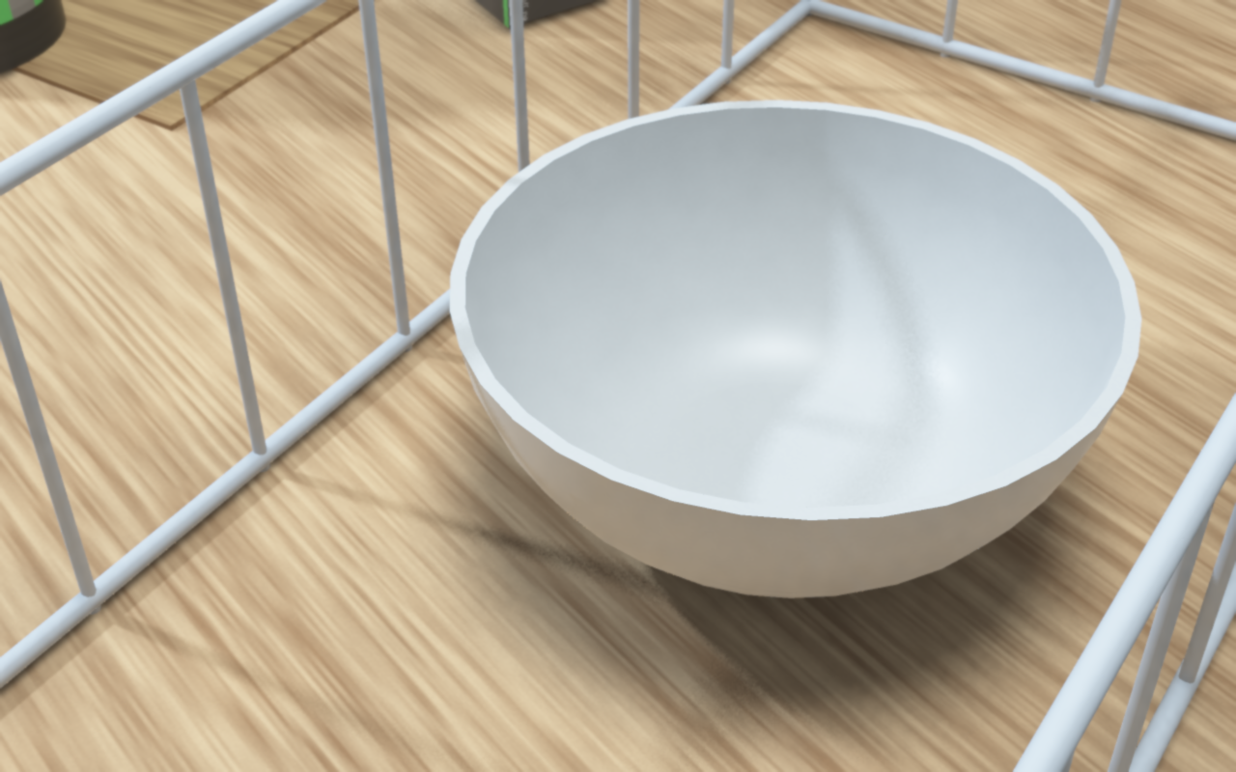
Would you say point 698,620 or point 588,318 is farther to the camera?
point 588,318

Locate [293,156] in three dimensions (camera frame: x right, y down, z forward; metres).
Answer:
(-0.091, -0.064, 0.466)

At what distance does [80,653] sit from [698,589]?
124mm

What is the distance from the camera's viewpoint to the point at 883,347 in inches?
15.14

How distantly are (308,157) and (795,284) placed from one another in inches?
6.01

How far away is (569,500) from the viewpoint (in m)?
0.306

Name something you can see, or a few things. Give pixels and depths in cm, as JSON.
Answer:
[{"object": "bowl", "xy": [792, 341], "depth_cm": 39.1}]

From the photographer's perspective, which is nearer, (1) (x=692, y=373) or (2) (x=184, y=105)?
(2) (x=184, y=105)

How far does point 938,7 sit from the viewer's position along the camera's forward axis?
1.738ft

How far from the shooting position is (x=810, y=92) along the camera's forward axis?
1.609 ft

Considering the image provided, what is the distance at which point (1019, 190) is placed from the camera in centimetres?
36.2

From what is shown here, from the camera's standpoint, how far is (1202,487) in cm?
21.7

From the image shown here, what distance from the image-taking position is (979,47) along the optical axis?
500 mm

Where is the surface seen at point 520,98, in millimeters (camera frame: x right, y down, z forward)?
(-23, -69, 402)

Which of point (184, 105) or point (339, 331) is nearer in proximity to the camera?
point (184, 105)

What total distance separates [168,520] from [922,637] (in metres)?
0.158

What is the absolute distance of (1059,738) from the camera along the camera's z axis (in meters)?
0.187

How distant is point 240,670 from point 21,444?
0.089 metres
